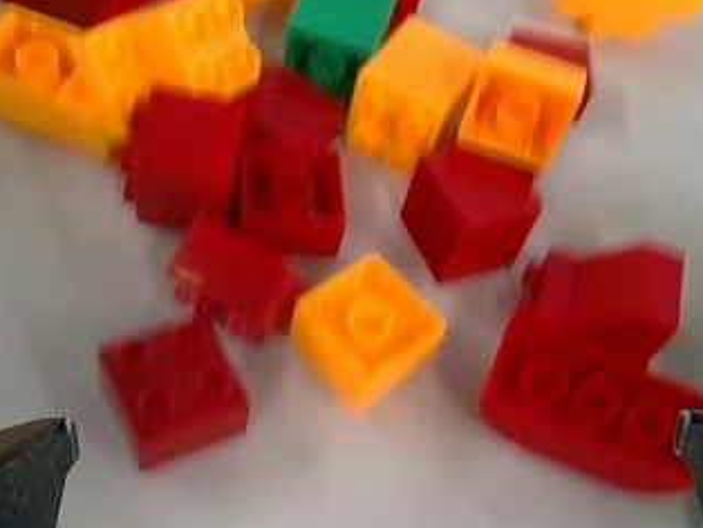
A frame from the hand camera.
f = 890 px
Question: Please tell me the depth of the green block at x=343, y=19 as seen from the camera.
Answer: 28.3cm, roughly.

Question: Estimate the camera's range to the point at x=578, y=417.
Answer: Looks like 21.2cm.

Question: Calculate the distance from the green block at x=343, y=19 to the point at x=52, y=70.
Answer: It comes to 8.9cm.

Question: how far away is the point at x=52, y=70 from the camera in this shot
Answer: The camera is 25.5cm from the point at x=52, y=70.

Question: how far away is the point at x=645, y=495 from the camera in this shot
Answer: Estimated at 22.1cm.

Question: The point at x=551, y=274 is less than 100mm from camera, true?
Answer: No.

